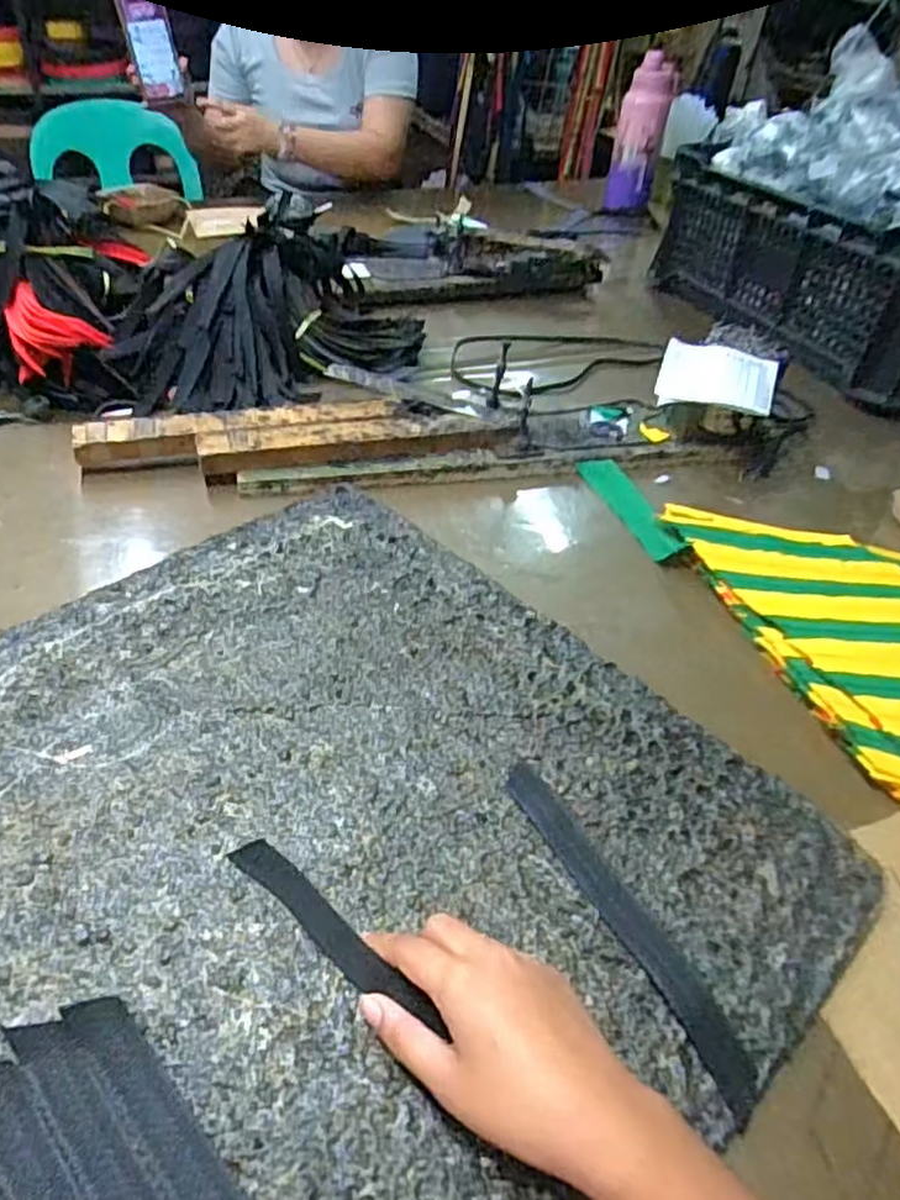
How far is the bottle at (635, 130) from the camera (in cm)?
148.4
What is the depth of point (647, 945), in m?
0.424
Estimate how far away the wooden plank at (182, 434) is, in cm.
75.3
